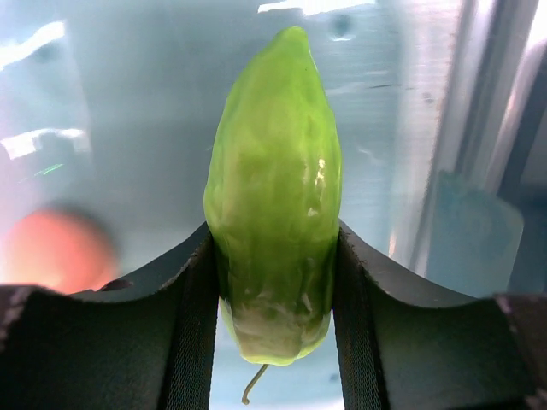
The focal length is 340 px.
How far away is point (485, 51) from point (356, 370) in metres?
0.144

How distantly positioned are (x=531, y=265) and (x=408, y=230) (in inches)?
3.36

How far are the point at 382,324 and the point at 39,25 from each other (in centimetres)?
17.6

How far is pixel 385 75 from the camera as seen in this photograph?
0.152 metres

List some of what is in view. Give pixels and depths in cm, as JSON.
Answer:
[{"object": "light green cucumber", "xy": [273, 196], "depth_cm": 10.0}]

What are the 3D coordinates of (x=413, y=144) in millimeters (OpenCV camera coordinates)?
(68, -31, 166)

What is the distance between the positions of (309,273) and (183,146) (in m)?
0.097

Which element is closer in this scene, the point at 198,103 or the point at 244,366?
the point at 198,103

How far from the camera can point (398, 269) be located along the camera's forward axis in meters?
0.083

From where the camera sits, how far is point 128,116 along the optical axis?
0.527 feet

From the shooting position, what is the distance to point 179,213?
0.612ft

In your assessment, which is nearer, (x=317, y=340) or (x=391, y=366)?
(x=391, y=366)

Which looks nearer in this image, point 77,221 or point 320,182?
point 320,182

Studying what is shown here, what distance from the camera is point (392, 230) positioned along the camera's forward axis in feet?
0.625

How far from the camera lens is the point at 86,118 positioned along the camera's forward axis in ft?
0.528

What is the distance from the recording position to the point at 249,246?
0.107 m

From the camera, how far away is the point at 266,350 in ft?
0.405

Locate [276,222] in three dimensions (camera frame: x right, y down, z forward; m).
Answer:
(0.000, 0.005, 0.103)
